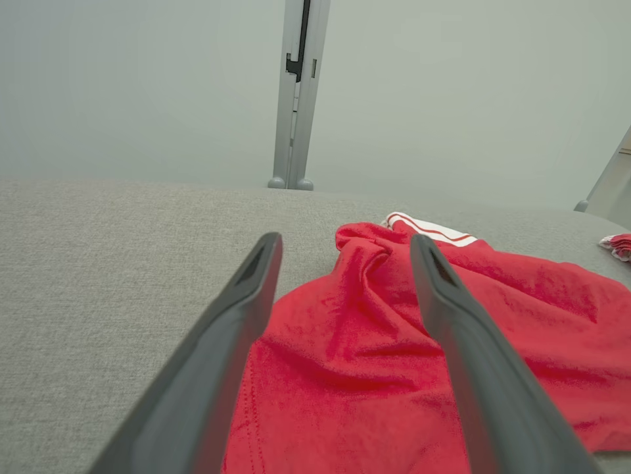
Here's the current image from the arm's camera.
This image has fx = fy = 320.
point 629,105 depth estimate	818 millimeters
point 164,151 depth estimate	671 millimeters
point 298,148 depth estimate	721 millimeters
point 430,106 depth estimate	719 millimeters
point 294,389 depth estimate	187 millimeters
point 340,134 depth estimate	719 millimeters
